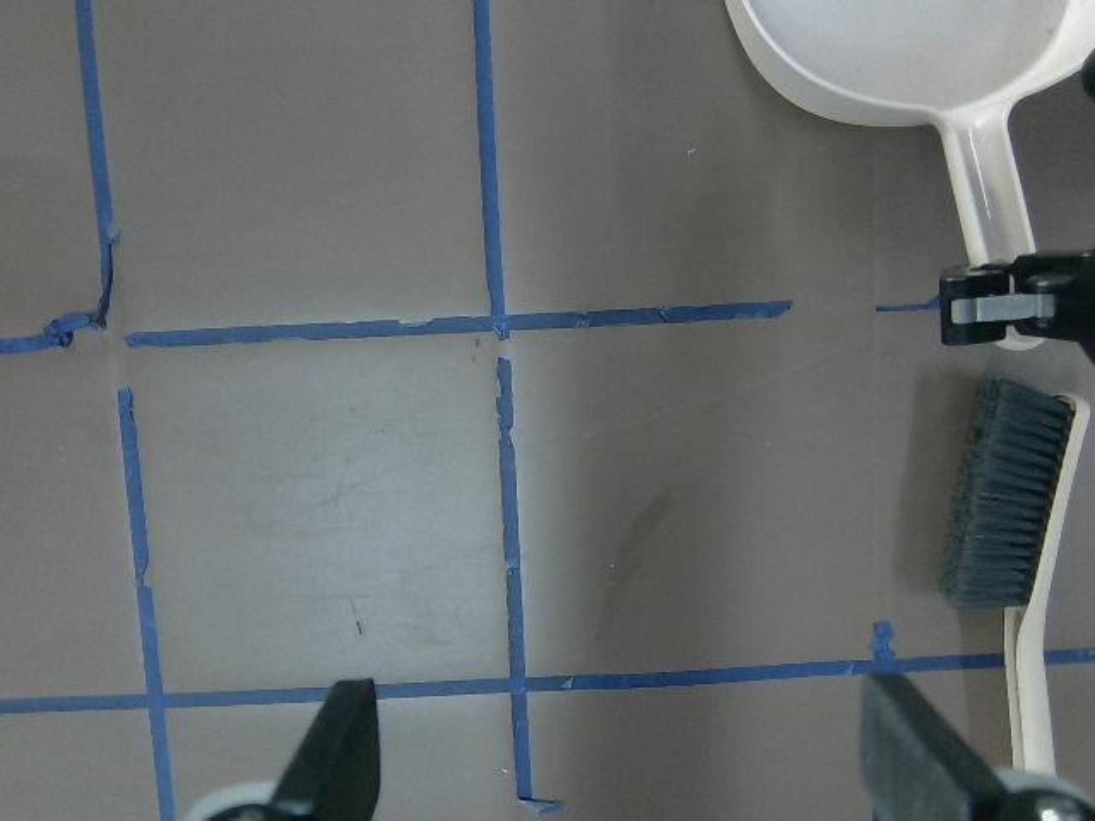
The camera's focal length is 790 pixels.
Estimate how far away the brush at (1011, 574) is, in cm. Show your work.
Physical span ≈ 6.6 cm
Opposite edges: (944, 568), (1051, 579)
Apparent span = √((1051 − 944)² + (579 − 568)²) = 108 px
Depth = focal length × physical span / apparent span = 790 × 6.6 / 108 = 48.3 cm
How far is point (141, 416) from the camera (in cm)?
50.3
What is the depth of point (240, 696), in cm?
52.5
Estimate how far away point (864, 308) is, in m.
0.499
